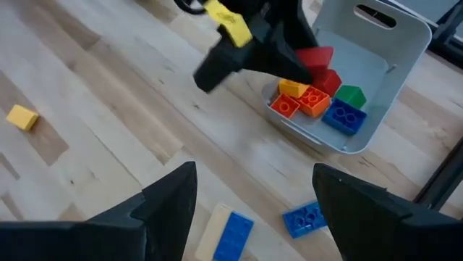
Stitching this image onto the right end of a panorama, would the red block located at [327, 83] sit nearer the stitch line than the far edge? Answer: no
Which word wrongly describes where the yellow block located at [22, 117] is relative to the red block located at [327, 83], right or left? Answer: right
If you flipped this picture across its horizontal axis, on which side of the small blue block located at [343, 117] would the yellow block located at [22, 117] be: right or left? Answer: left
